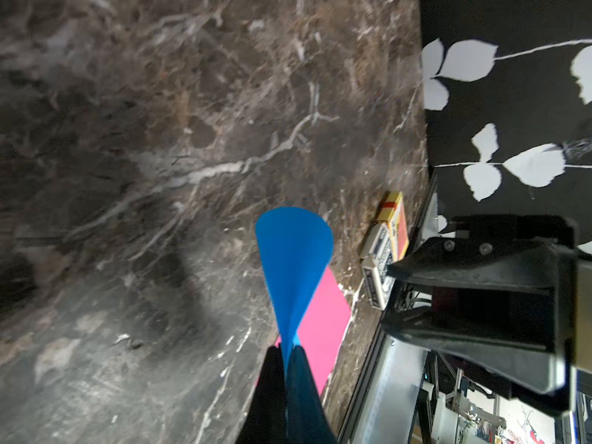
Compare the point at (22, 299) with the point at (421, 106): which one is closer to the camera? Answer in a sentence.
The point at (22, 299) is closest.

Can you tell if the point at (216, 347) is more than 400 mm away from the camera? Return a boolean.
False

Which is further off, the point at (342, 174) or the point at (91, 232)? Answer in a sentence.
It's the point at (342, 174).

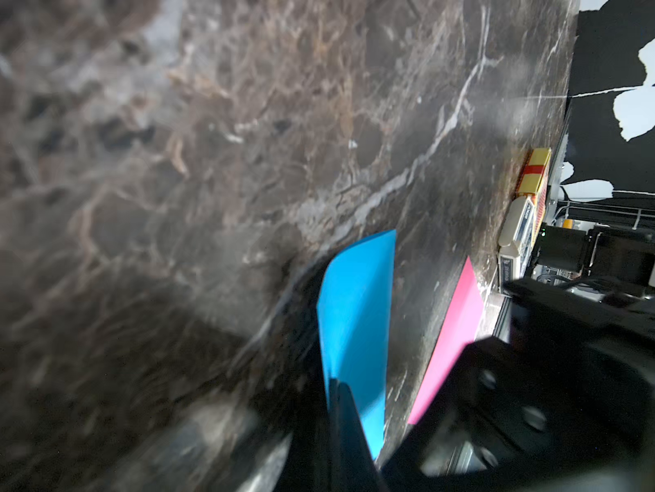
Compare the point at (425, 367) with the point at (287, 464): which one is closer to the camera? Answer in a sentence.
The point at (287, 464) is closest.

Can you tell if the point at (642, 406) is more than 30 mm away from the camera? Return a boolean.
True

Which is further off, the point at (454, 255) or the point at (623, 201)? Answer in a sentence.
It's the point at (623, 201).

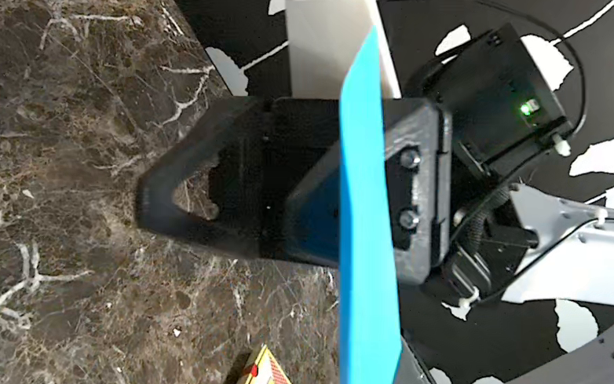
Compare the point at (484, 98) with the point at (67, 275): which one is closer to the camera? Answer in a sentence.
The point at (484, 98) is closest.

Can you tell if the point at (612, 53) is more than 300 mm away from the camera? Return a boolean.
True

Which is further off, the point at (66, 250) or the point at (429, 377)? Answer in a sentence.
It's the point at (429, 377).

